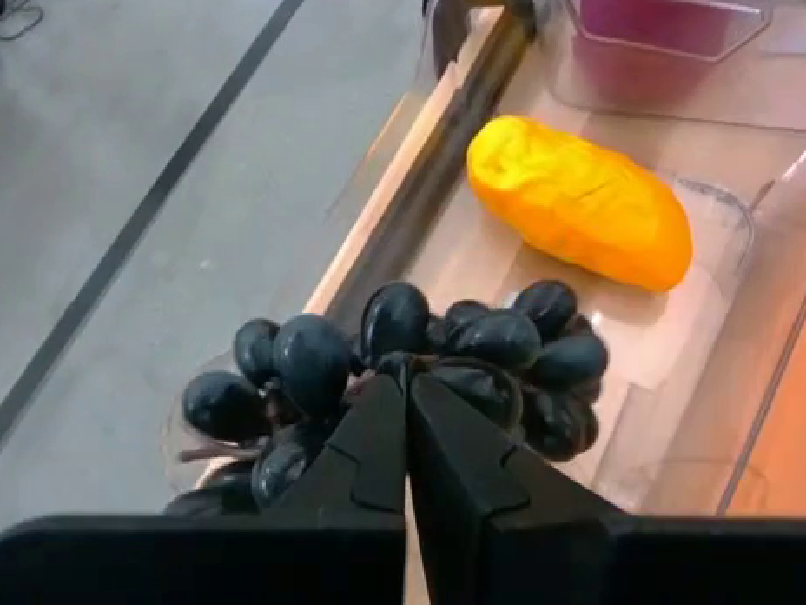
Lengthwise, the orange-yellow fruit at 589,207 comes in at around 10.6cm.
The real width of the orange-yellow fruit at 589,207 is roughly 5.2cm.
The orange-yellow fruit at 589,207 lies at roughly 24.2cm from the camera.
